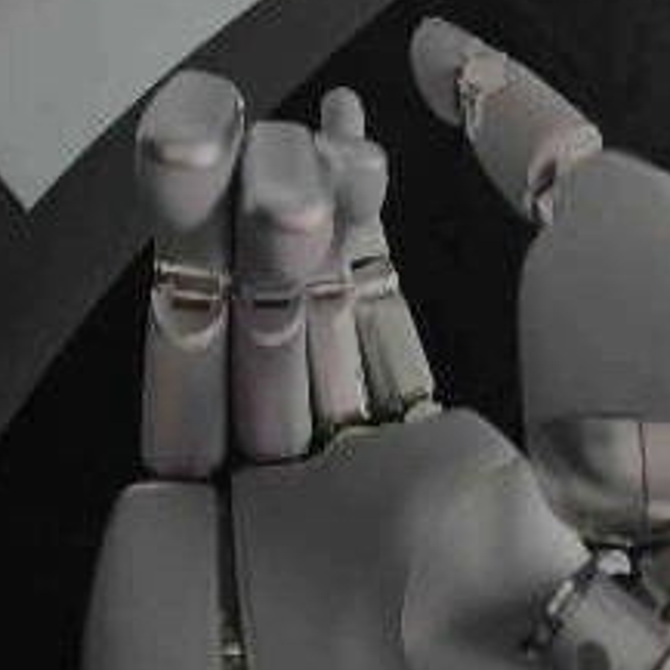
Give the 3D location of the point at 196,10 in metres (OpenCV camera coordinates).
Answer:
(-0.087, -0.138, 0.203)

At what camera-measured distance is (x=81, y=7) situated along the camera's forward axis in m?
0.144

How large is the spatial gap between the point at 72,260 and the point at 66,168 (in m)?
0.079

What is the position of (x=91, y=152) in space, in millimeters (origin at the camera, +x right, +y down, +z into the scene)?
(-149, -74, 223)

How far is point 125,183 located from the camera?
26.6 centimetres

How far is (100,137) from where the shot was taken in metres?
0.220

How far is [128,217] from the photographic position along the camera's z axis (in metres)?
0.289

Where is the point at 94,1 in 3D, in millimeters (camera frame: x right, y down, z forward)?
(-115, -105, 147)

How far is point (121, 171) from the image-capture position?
255mm

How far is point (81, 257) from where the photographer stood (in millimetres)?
271

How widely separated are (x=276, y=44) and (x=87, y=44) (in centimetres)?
18.0

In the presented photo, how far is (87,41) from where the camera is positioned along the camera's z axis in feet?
0.526

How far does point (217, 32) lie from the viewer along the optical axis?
0.786 ft

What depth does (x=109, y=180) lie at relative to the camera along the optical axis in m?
0.250
